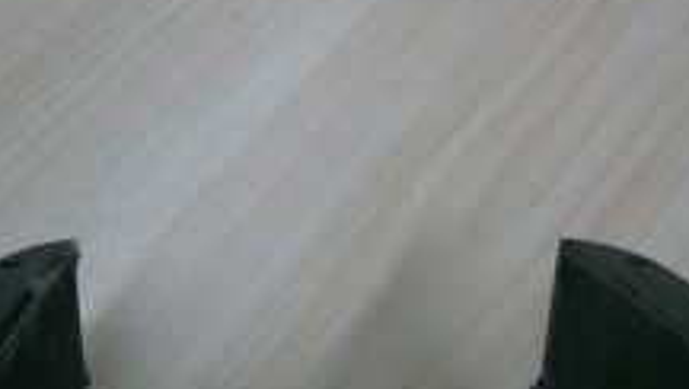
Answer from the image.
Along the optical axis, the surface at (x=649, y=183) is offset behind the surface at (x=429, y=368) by 2.4 cm.
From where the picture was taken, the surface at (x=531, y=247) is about 13.3 cm away.
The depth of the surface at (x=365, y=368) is 11.8 cm.
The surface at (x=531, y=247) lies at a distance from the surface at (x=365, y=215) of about 3.2 cm.
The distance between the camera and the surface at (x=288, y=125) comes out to 13.3 cm.
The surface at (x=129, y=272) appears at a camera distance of 11.5 cm.
